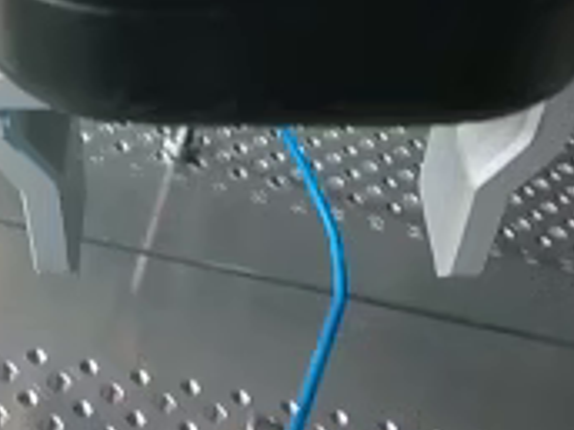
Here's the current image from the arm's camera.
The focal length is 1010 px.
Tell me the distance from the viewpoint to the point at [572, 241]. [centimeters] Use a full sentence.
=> The camera is separated from the point at [572, 241] by 54.5 centimeters.
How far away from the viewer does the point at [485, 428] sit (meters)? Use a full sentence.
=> Along the camera's viewing axis, the point at [485, 428] is 0.424 meters out.
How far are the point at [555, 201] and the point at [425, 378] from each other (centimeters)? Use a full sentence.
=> The distance from the point at [555, 201] to the point at [425, 378] is 17.6 centimeters.
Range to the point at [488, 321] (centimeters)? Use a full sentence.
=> Along the camera's viewing axis, the point at [488, 321] is 47.5 centimeters out.
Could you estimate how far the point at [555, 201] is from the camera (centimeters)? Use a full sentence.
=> Looking through the camera, the point at [555, 201] is about 56.8 centimeters away.
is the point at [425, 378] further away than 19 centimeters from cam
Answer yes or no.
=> Yes
